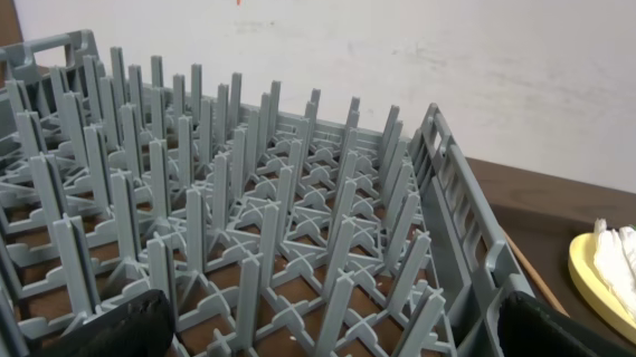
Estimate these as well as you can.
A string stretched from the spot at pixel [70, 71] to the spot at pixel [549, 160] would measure 72.9 centimetres.
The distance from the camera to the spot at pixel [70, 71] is 47.4 centimetres.
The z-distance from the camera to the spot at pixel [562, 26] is 50.5 centimetres.
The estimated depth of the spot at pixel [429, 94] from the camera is 57.2 centimetres.
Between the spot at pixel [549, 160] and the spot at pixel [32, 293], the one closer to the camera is the spot at pixel [32, 293].
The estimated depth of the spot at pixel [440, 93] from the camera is 56.9 centimetres.
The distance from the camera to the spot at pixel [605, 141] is 57.5 centimetres.
